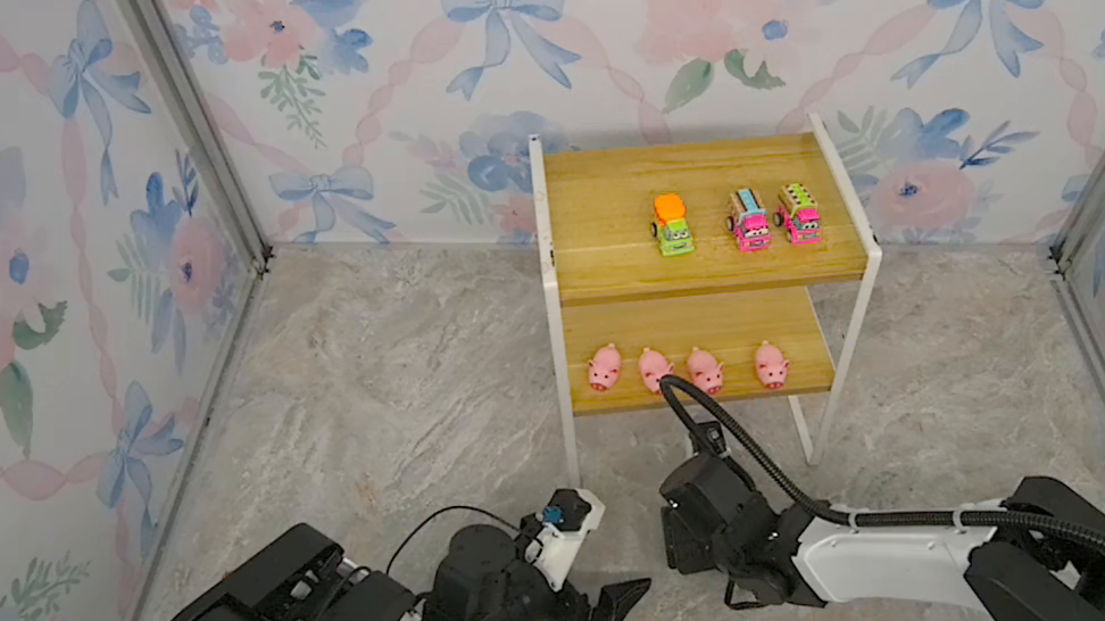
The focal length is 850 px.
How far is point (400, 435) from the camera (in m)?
1.04
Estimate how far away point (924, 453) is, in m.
1.02
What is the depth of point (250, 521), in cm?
96.2
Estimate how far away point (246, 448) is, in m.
1.03
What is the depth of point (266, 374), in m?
1.09
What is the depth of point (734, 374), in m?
0.88
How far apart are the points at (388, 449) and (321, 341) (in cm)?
20.0
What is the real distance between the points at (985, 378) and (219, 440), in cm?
96.3
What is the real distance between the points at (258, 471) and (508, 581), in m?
0.43
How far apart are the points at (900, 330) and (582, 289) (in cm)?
57.5
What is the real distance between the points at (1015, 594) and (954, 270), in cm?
79.3
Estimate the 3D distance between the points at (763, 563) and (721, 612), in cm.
22.3
